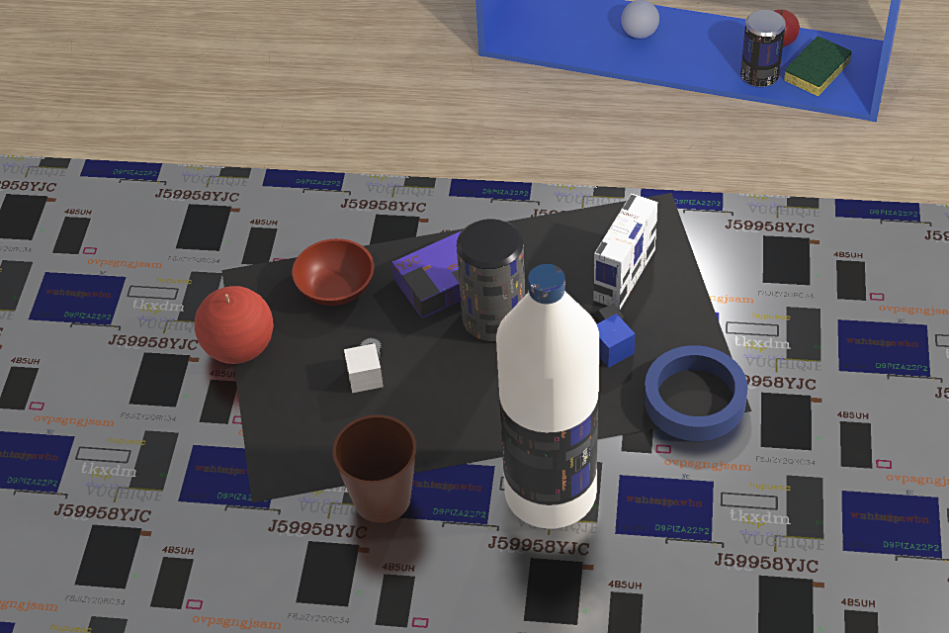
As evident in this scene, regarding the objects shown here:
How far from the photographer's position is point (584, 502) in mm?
1614

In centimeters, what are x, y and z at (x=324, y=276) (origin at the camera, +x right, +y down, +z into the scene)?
(-15.9, -4.3, 183.1)

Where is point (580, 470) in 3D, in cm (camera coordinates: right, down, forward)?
(9.7, 14.0, 156.6)

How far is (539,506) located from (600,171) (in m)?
1.328

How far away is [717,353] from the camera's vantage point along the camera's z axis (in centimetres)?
171.7

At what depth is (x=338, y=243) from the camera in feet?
6.008

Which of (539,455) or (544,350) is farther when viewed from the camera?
(539,455)

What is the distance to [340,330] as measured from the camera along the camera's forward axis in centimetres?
178.8

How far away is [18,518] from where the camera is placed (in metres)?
1.658

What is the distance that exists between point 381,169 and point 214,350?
1.188 metres

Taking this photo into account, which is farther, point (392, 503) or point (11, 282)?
point (11, 282)

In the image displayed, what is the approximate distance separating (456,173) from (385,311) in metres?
1.087

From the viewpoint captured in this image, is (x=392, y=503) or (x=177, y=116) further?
(x=177, y=116)

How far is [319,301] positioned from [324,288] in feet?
0.137

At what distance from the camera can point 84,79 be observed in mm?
3051

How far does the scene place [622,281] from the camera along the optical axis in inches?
69.24

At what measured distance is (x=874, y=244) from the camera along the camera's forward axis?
1.832 m
